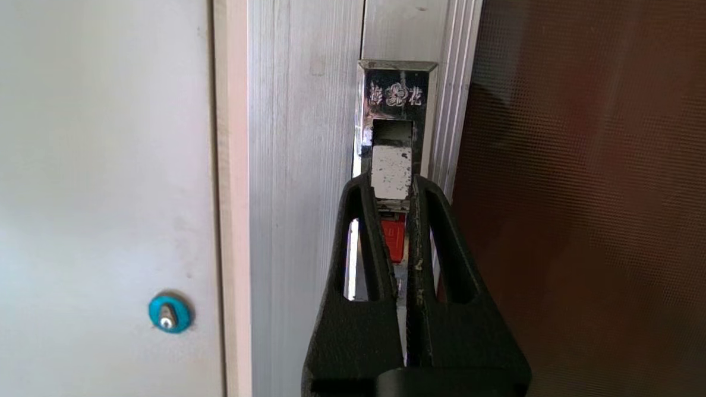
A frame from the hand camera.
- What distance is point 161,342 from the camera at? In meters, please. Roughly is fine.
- 0.47 m.
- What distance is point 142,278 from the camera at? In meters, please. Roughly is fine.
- 0.45 m.
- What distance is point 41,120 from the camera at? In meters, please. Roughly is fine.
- 0.41 m.
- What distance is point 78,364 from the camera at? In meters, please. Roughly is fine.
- 0.49 m.
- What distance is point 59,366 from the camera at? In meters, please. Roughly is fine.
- 0.50 m.
